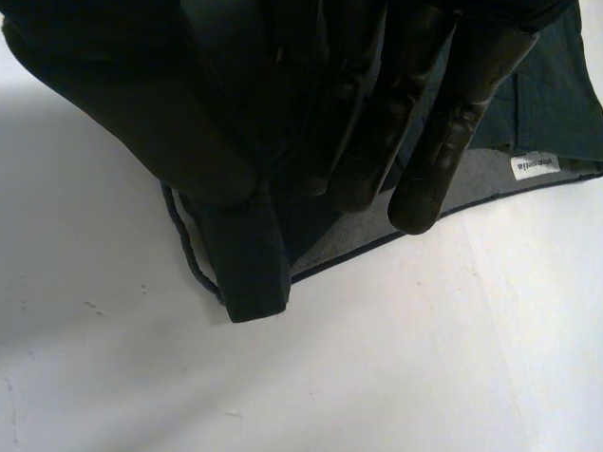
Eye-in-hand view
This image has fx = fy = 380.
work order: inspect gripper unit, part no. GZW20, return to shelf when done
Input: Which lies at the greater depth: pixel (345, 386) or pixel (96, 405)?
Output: pixel (345, 386)
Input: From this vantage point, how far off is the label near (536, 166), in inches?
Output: about 11.4 inches
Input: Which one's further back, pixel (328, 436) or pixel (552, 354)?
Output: pixel (552, 354)
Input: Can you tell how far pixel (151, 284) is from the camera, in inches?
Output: about 5.2 inches
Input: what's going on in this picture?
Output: a dark robotic or gloved hand is over some folded dark fabric with a grey underside, lying on a pale surface.
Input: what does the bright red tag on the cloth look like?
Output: it's not red, it's white with dark lettering
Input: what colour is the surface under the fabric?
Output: white or pale grey
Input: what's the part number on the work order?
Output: GZW20
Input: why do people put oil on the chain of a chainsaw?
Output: it cuts down friction and heat so the chain and bar don't wear out so fast.
